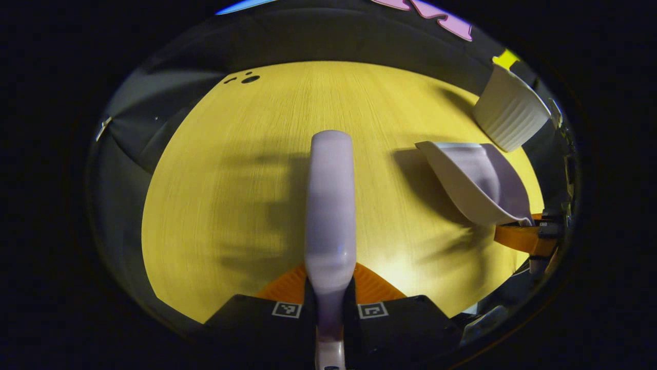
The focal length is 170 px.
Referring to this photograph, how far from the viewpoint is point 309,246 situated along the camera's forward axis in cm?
10.2

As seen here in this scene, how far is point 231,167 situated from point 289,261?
0.517 ft

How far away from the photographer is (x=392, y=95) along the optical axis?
0.918ft

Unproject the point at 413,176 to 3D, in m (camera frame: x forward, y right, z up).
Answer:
(0.196, 0.113, 0.017)

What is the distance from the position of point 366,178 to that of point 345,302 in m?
0.152

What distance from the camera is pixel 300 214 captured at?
6.87 inches

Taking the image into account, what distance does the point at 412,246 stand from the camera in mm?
159

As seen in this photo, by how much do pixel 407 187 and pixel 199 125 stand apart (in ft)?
1.330

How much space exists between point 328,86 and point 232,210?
1.048 feet

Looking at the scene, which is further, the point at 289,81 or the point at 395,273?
the point at 289,81

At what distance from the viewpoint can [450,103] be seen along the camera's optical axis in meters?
0.300

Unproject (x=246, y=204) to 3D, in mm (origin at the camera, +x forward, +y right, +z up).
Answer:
(177, -97, -23)

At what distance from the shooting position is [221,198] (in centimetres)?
17.9

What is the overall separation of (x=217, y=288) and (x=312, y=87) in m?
0.422

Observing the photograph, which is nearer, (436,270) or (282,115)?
(436,270)

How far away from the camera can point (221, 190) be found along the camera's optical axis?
184 mm

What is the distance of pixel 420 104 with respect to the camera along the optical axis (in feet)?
0.898

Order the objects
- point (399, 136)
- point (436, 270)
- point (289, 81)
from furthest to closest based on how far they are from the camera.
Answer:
point (289, 81) → point (399, 136) → point (436, 270)

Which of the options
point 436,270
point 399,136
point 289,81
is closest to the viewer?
point 436,270

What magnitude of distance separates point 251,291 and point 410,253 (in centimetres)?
18.4

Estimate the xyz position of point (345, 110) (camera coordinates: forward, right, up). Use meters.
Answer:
(0.248, 0.029, 0.148)

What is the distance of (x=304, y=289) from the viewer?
0.087 metres
